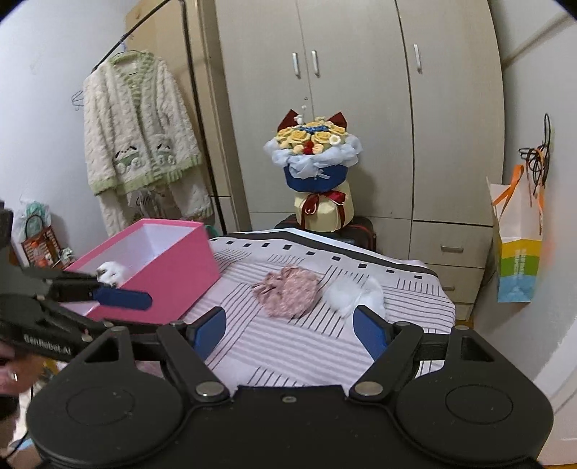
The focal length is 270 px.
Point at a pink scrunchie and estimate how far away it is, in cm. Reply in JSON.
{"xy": [285, 293], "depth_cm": 37.3}
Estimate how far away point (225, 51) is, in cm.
85.6
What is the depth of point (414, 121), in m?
0.76
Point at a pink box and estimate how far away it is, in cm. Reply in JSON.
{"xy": [169, 261], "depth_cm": 37.1}
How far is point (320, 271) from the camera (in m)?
0.47
